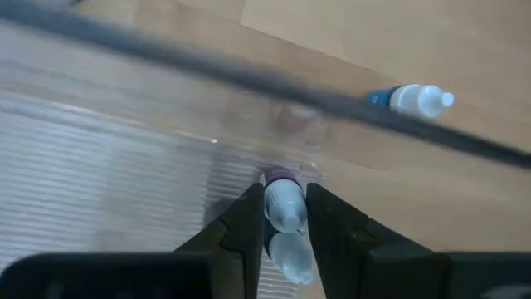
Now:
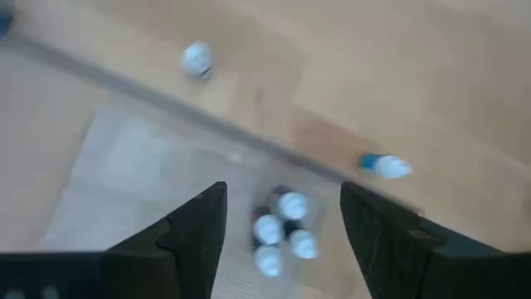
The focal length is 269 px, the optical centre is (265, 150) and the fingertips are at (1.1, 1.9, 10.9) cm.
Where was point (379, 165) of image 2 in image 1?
[401, 104]
